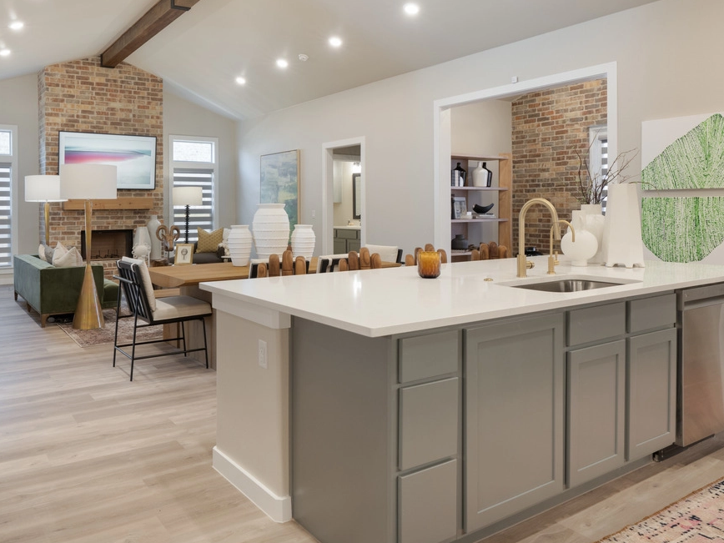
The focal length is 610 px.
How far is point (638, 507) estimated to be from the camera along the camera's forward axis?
2557 mm

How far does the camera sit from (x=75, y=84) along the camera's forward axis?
28.1 ft

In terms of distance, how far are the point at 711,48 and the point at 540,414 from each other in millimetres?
3626

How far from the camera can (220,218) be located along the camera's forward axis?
35.0 feet

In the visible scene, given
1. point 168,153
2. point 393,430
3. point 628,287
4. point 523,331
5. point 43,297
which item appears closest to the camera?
point 393,430

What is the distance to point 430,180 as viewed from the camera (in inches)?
265

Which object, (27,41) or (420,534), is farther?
(27,41)

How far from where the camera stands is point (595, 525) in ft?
7.88

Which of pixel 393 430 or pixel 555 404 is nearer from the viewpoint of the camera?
pixel 393 430

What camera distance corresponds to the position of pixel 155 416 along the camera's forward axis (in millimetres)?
3307

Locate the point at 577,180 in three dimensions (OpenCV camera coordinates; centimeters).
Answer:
(254, -111, 766)

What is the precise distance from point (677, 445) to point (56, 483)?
2.80m

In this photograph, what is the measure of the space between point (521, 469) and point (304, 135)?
7.12 meters

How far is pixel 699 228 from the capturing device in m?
4.85

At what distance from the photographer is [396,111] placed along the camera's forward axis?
708 cm

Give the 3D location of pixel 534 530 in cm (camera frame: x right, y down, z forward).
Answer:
(60, 92, 233)

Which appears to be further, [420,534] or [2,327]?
[2,327]

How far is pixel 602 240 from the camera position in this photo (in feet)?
11.4

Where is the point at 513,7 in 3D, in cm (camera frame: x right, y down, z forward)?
(126, -225, 527)

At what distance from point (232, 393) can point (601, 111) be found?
648 cm

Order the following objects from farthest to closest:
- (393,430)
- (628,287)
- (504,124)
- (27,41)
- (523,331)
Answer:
(504,124), (27,41), (628,287), (523,331), (393,430)

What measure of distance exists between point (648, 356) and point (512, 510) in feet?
3.27

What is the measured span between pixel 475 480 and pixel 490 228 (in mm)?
6470
